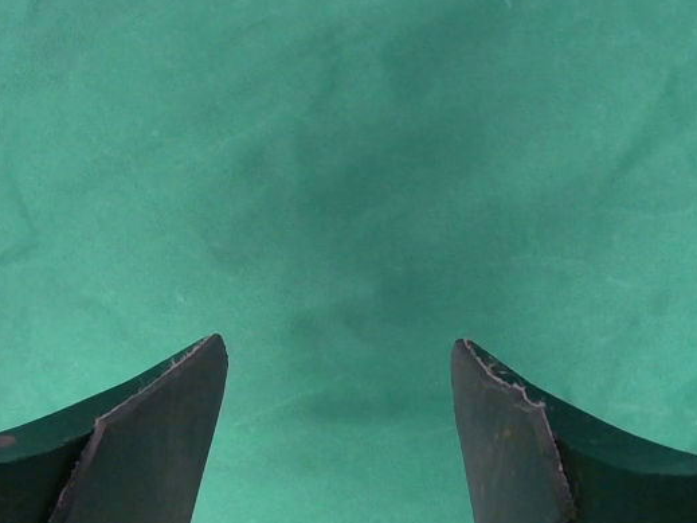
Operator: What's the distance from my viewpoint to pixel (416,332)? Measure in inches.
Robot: 7.6 inches.
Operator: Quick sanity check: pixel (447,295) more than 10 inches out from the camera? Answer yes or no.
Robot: No.
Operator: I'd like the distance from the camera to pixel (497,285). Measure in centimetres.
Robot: 18.4 centimetres.
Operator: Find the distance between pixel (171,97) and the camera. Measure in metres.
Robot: 0.169 metres.
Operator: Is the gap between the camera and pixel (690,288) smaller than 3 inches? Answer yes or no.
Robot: No.
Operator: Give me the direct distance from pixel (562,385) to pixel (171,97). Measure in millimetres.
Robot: 172 millimetres.
